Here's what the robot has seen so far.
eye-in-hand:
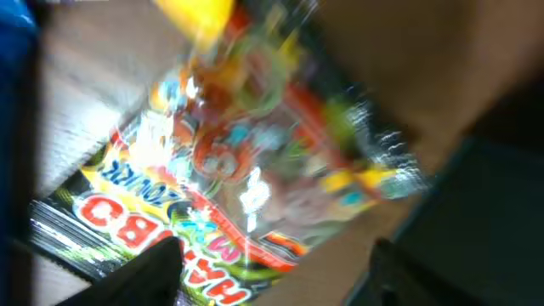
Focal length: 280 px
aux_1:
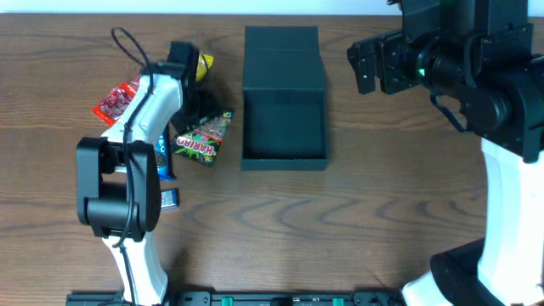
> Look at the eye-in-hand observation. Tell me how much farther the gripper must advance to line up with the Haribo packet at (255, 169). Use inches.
1.2 inches.
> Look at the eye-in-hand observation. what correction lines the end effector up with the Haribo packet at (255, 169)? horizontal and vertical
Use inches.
Left: 0.3 inches; up: 0.6 inches.
